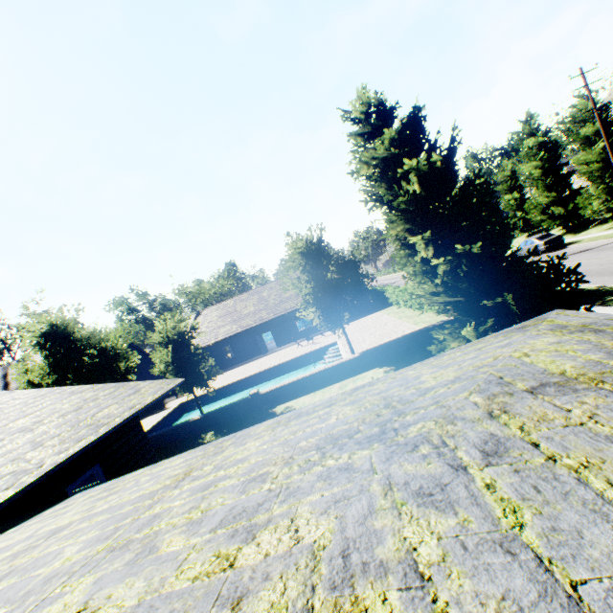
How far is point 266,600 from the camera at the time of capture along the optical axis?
1.01 meters

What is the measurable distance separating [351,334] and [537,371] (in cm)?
2357

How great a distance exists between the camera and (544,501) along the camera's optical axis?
119cm

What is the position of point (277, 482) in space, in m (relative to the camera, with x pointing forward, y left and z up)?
(2.00, 0.19, -1.15)

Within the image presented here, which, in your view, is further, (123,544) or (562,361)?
(562,361)

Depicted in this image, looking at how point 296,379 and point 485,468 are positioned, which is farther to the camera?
point 296,379

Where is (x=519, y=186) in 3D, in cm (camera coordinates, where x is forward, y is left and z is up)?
(3512, -2442, 1378)

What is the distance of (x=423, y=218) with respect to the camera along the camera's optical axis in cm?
995

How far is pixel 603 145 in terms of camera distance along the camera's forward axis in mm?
24109

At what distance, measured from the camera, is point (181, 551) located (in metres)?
1.56

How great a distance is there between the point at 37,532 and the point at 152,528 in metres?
2.46

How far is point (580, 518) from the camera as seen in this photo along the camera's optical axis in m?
1.08

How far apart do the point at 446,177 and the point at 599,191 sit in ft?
81.5

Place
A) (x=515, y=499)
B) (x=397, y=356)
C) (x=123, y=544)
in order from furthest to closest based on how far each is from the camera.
1. (x=397, y=356)
2. (x=123, y=544)
3. (x=515, y=499)

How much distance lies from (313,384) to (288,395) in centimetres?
139

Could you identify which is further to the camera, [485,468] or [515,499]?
[485,468]

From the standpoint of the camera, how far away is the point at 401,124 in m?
9.98

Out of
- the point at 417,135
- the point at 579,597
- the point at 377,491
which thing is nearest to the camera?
the point at 579,597

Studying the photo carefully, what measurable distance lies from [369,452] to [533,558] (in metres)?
0.98

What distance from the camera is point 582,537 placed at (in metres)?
1.01

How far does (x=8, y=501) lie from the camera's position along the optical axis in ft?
15.0

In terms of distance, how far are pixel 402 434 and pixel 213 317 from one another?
3931 cm

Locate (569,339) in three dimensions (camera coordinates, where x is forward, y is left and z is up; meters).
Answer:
(3.07, -2.63, -0.33)
